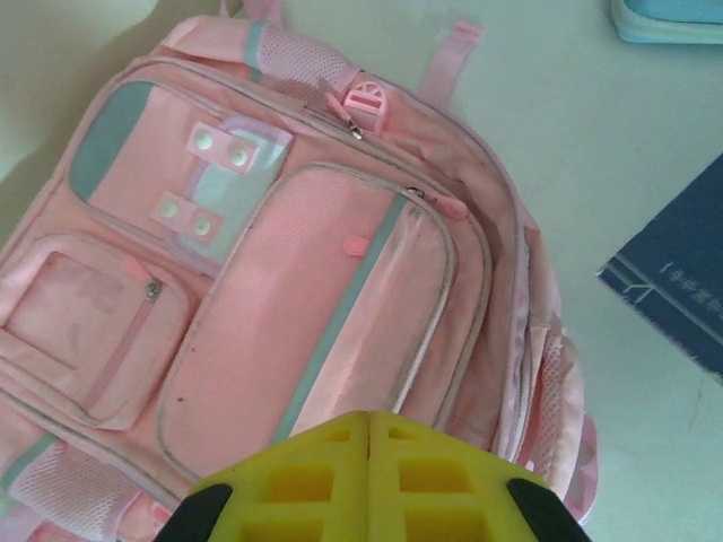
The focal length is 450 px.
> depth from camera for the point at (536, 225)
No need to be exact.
The depth is 30 cm.
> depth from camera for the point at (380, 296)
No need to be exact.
The depth is 28 cm.
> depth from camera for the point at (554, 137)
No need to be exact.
The depth is 34 cm.
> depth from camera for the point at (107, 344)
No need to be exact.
The depth is 32 cm.
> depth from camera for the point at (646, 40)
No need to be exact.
The depth is 33 cm.
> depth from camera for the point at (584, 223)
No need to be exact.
The depth is 32 cm.
